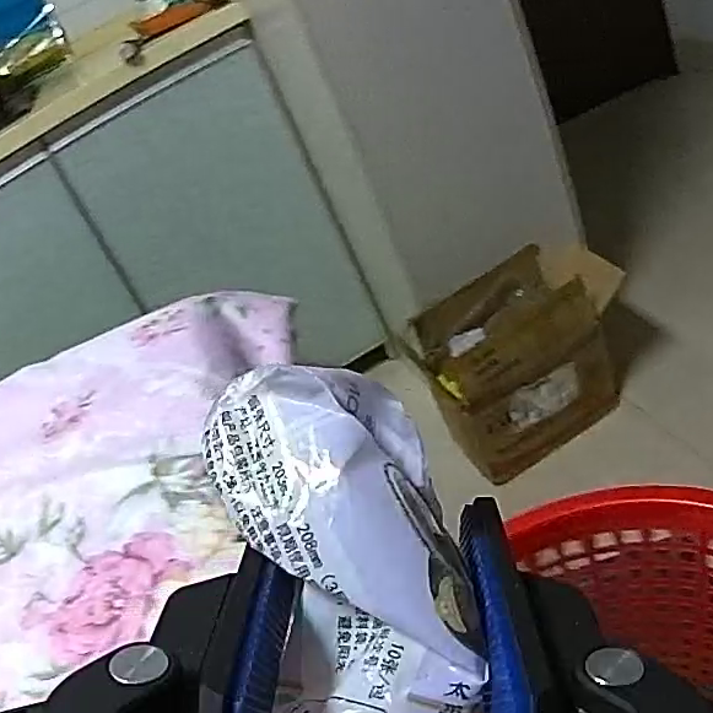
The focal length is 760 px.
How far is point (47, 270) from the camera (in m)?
1.181
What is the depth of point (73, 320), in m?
1.237
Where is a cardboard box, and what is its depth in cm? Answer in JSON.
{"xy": [517, 363], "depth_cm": 109.9}
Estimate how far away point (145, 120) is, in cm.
114.6
